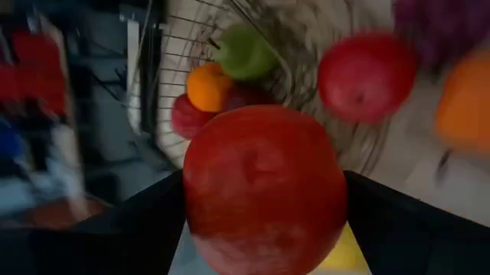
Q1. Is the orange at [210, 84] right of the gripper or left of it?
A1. Hmm, left.

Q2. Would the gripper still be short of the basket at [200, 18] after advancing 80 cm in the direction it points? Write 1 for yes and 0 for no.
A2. 0

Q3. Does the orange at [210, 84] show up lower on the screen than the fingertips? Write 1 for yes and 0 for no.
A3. 0.

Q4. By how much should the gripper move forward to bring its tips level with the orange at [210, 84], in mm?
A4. 255 mm.

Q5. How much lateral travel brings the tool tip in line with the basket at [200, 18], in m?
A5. Around 0.094 m left.

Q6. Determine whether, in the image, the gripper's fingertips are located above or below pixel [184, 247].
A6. The gripper's fingertips appear above pixel [184, 247] in the image.

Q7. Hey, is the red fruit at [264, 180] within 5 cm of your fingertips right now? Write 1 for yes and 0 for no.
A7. 1

